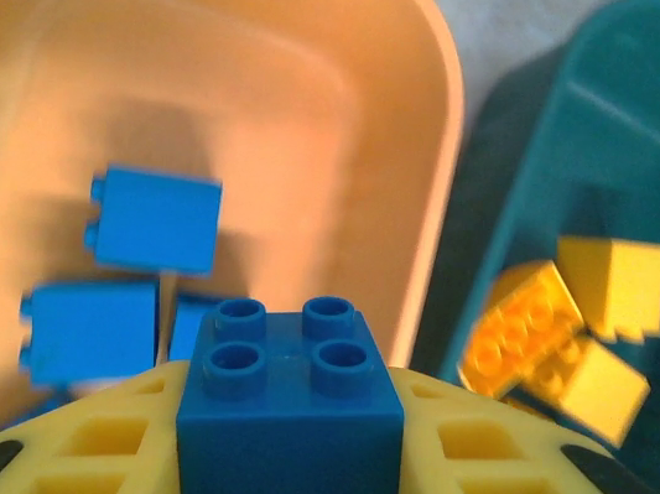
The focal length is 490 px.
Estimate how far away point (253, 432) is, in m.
0.06
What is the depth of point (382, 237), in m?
0.17
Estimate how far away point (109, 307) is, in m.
0.16
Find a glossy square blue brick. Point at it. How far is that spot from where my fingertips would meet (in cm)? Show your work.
Where the fingertips would meet: at (290, 392), depth ≈ 9.4 cm
Glossy square blue brick: at (292, 407), depth ≈ 6.5 cm
Forward = object depth - fingertip depth = 6.5 - 9.4 = -2.9 cm
Right of the fingertips ≈ 0.0 cm
Down from the fingertips ≈ -0.8 cm
Total distance = √(forward² + right² + down²) = √((-2.9)² + 0.0² + (-0.8)²) = 3.0 cm
